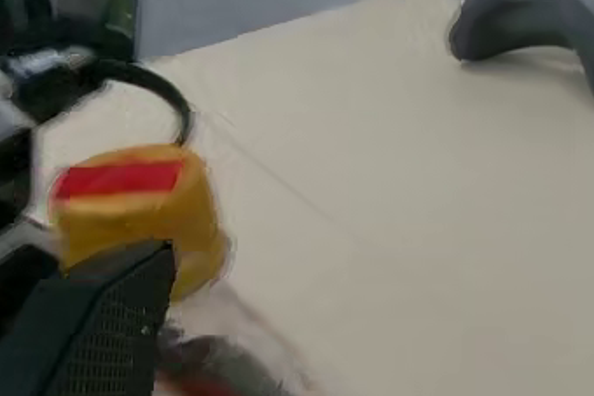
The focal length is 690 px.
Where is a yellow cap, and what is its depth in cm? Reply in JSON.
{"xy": [137, 194], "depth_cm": 11.7}
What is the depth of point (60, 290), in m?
0.08
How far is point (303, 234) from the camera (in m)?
0.45
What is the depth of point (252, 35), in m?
0.76
